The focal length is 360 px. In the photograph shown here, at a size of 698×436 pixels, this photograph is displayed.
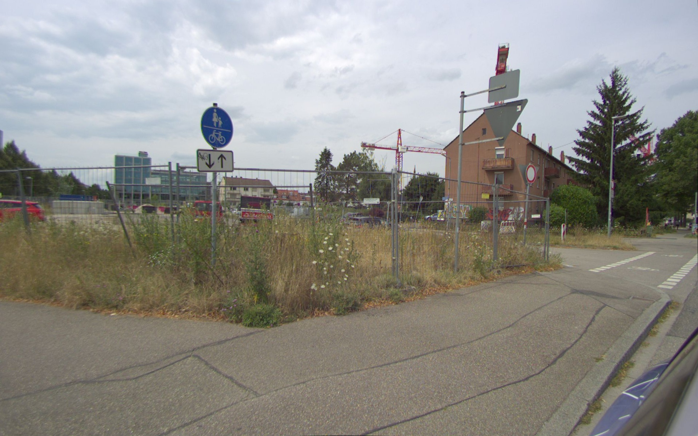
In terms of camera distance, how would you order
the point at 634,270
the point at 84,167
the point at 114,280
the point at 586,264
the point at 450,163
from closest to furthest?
the point at 114,280 < the point at 84,167 < the point at 634,270 < the point at 586,264 < the point at 450,163

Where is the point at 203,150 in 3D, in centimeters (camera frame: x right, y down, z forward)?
(-206, -90, 529)

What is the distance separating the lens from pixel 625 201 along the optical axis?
132 ft

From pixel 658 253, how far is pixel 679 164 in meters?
53.4

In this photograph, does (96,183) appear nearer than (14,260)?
No

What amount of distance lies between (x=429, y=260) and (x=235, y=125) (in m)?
4.28

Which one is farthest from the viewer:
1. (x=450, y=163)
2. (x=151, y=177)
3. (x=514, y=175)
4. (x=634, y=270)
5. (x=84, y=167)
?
(x=450, y=163)

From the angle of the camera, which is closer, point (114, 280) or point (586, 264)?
point (114, 280)

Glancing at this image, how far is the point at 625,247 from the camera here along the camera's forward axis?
18.9 meters

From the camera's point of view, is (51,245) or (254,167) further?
(51,245)

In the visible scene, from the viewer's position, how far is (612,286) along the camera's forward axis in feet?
24.1

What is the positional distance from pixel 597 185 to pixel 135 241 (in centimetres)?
5051

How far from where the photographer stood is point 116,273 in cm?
527

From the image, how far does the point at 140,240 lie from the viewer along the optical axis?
710 cm

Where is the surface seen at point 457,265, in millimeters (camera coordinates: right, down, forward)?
(2220, 983, 7093)

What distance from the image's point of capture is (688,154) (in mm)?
46155

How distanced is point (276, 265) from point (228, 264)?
0.68 meters

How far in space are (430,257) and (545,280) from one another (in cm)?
251

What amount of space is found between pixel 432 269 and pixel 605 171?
46862mm

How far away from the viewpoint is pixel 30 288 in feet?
17.0

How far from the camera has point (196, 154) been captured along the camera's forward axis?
16.9ft

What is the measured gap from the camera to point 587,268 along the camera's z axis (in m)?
10.5

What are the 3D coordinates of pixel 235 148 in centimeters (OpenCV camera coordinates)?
(-170, -98, 566)
